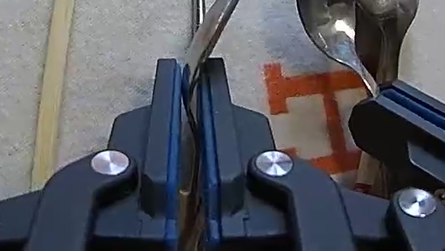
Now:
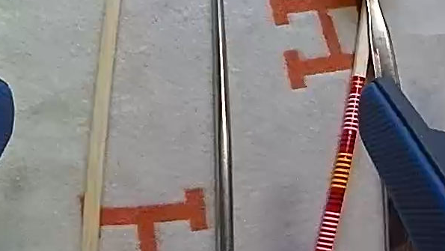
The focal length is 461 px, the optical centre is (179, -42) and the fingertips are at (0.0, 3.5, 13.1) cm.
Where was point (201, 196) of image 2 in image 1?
out of view
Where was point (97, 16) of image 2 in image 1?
[29, 93]
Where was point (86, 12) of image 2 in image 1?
[12, 86]
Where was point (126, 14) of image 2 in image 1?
[70, 94]
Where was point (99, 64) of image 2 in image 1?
[32, 167]
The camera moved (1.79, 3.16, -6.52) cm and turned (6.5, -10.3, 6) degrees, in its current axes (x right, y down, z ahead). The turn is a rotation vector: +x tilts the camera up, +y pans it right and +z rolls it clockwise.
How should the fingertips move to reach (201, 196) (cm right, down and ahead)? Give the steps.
Match in image 1: out of view, so can't triangulate
Depth ≈ 15.2 cm
Right of the camera ≈ 0.8 cm
Down from the camera ≈ 8.6 cm
Offset = (right, down, depth) − fingertips = (0.8, 8.6, 15.2) − (0.0, 3.5, 13.1) = (0.8, 5.1, 2.1) cm
Between the fingers? no
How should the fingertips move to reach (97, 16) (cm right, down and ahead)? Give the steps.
Match in image 1: (29, 93)
Lens distortion: significant, but it mostly cancels in the depth
Without the rotation = (29, 93) rotated by (-6.5, 10.3, -6) degrees = (130, 156)
Shift in y = 156 − 16 = 140 px
Pixels from centre = 156 − (-42) = 198 px
Depth = (focal length × move down − pixels from centre × move ahead) / shift = (461 × 3.16 − 198 × (-6.52)) / 140 = (1456.76 − (-1290.96)) / 140 = 2747.72 / 140 = 19.6 cm
Right of the camera = (x − centre x) × depth / focal length = (97 − 179) × 19.6 / 461 = -3.5 cm
Down from the camera = (y − centre y) × depth / focal length = (16 − (-42)) × 19.6 / 461 = 2.5 cm
Offset = (right, down, depth) − fingertips = (-3.5, 2.5, 19.6) − (0.0, 3.5, 13.1) = (-3.5, -1.0, 6.5) cm
Between the fingers? no
